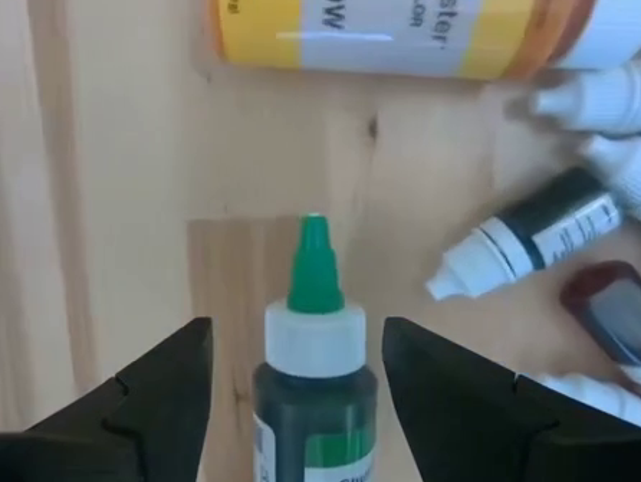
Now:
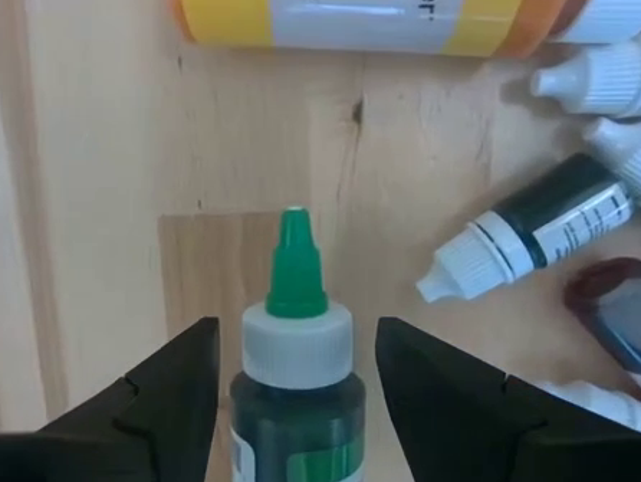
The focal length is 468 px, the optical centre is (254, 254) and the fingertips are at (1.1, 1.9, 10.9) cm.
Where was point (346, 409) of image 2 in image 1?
[360, 396]
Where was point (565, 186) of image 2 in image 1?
[561, 195]
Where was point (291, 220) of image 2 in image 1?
[310, 226]
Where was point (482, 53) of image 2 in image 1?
[487, 77]
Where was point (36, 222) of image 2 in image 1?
[72, 225]
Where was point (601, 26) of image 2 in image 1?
[593, 54]
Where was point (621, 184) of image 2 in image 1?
[611, 194]
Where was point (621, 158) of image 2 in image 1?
[612, 171]
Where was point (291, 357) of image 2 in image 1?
[309, 349]
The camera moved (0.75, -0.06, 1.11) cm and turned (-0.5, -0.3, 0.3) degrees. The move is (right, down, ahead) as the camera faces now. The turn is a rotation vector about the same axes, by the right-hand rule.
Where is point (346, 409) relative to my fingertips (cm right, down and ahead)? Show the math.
Same point in image 1: (360, 396)
Lens distortion: small
Without the rotation = (360, 396) rotated by (0.5, 0.3, -0.3) degrees = (363, 391)
Disparity in y = 391 - 409 = -18 px
Pixels from centre = 391 - 254 = 137 px
Depth = (focal length * move down - pixels from centre * move ahead) / disparity = (468 * (-0.06) - 137 * 1.11) / (-18) = (-28.08 - 152.07) / (-18) = -180.15 / (-18) = 10.0 cm
Right of the camera = (x - centre x) * depth / focal length = (346 - 254) * 10.0 / 468 = 2.0 cm
Down from the camera = (y - centre y) * depth / focal length = (409 - 254) * 10.0 / 468 = 3.3 cm
Offset = (right, down, depth) - fingertips = (2.0, 3.3, 10.0) - (1.1, 1.9, 10.9) = (0.9, 1.4, -0.9) cm
Between the fingers? maybe
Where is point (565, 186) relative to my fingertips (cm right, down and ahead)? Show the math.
Same point in image 1: (561, 195)
Lens distortion: small
Without the rotation = (561, 195) rotated by (0.5, 0.3, -0.3) degrees = (565, 189)
Disparity in y = 189 - 186 = 3 px, too small to triangulate
Depth by eye ~ 10.4 cm
Right of the camera = (x - centre x) * depth / focal length = (565 - 254) * 10.4 / 468 = 6.9 cm
Down from the camera = (y - centre y) * depth / focal length = (186 - 254) * 10.4 / 468 = -1.5 cm
Offset = (right, down, depth) - fingertips = (6.9, -1.5, 10.4) - (1.1, 1.9, 10.9) = (5.8, -3.4, -0.5) cm
Between the fingers? no
